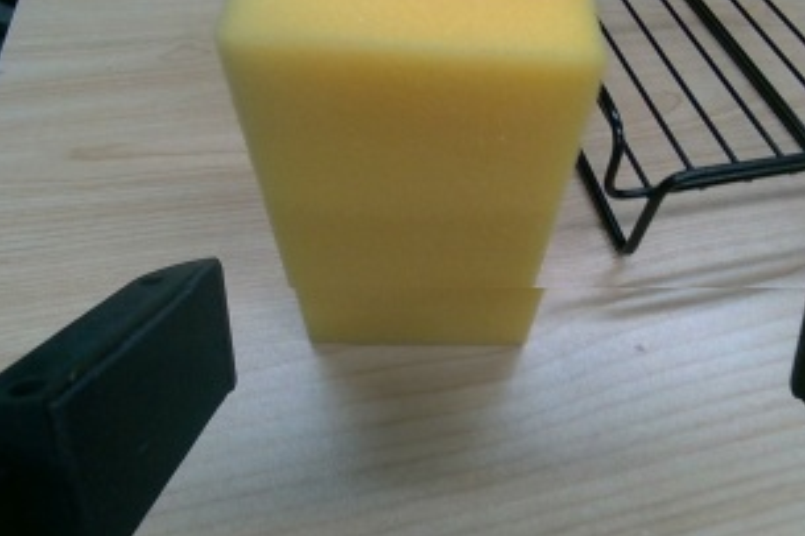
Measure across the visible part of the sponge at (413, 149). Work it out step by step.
Actual size ≈ 6.7 cm
Edge pixels: (245, 139), (575, 159)
Apparent size = √((575 − 245)² + (159 − 139)²) = 331 px
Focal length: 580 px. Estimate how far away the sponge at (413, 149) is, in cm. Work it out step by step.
Depth = focal length × actual size / apparent size = 580 × 6.7 / 331 = 11.7 cm
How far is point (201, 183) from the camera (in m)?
0.215
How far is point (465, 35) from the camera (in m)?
0.102
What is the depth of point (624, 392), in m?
0.181
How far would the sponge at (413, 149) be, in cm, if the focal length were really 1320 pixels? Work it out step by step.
Depth = focal length × actual size / apparent size = 1320 × 6.7 / 331 = 26.7 cm
